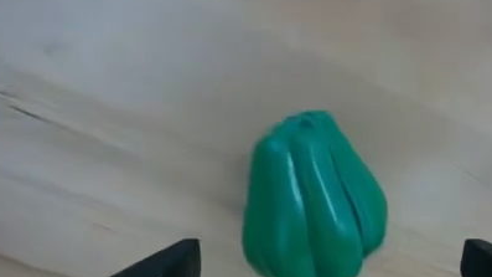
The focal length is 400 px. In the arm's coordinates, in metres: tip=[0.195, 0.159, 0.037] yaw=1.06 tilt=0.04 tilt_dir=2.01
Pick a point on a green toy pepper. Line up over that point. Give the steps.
Green toy pepper: pixel (316, 204)
Spot straight below the gripper: (338, 248)
Offset right in the picture ~ -0.006 m
Offset up in the picture ~ 0.013 m
Picture right, in the arm's axes = (cos(yaw), sin(yaw)) = (cos(1.06), sin(1.06)) = (0.489, 0.872)
Picture up, in the arm's axes = (-sin(yaw), cos(yaw)) = (-0.872, 0.489)
Move = offset right * picture right + offset up * picture up = -0.006 * (0.489, 0.872) + 0.013 * (-0.872, 0.489) = (-0.014, 0.001) m
Target = tip + move = (0.195, 0.159) + (-0.014, 0.001) = (0.181, 0.160) m
Length of the move = sqrt((-0.014)**2 + 0.001**2) = 0.014 m
Lined up already (within 0.02 m)? 0.014 < 0.02, so yes
